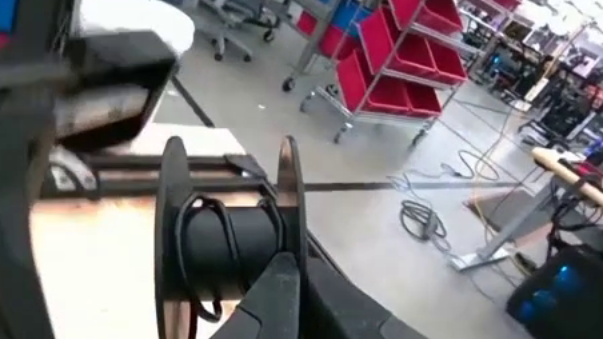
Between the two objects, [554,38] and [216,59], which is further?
[554,38]

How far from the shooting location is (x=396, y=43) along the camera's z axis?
298.6 centimetres

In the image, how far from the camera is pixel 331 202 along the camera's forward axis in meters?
2.497

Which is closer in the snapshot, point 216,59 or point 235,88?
point 235,88

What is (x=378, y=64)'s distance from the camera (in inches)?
120.04

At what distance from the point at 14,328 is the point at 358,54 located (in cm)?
331.7

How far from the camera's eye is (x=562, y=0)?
4.885 m

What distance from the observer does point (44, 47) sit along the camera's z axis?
39.8cm

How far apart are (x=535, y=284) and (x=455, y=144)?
2426 millimetres

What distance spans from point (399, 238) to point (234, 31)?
2498 millimetres

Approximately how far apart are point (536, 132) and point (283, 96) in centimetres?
360.7

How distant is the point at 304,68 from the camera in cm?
369.3

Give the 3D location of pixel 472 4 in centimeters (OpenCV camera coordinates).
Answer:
(118.8, -114.8, 322.5)

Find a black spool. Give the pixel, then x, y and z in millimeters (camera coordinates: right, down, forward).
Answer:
(227, 246), at (-21, 21, 117)

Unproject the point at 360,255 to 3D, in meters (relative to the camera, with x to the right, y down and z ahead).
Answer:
(0.294, 0.439, 2.201)

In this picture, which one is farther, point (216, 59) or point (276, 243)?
point (216, 59)

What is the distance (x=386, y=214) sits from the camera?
8.853 feet

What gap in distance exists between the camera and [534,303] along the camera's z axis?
7.718 ft
